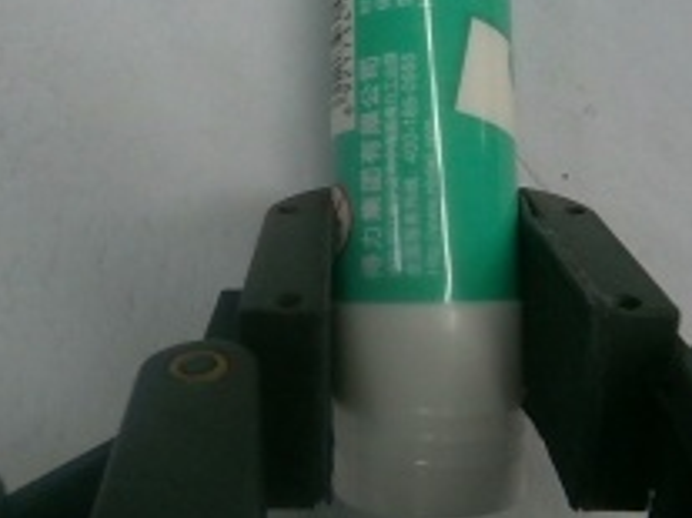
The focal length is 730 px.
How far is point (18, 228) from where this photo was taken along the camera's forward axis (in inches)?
4.42

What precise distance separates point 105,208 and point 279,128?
0.097 feet

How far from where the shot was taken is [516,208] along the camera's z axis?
8.7 cm

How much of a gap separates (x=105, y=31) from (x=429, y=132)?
0.061 m

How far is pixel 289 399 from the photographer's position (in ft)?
0.239

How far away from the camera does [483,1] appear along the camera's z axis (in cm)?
8.1

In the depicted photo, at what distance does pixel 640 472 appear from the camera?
75 mm

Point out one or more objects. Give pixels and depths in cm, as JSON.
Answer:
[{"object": "green-and-white glue stick", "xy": [422, 145], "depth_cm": 8.0}]

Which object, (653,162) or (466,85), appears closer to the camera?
(466,85)

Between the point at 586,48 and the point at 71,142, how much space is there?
0.083 m

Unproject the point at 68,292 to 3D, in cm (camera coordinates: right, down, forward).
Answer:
(-4.2, 0.5, 11.2)

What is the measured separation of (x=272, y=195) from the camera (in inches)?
4.47

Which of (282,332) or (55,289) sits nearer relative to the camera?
(282,332)

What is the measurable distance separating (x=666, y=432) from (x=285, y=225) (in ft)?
0.152

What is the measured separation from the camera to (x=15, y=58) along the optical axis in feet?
0.367

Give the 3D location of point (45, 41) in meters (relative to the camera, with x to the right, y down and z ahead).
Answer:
(-0.047, -0.034, 0.112)

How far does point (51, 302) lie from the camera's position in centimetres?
11.2
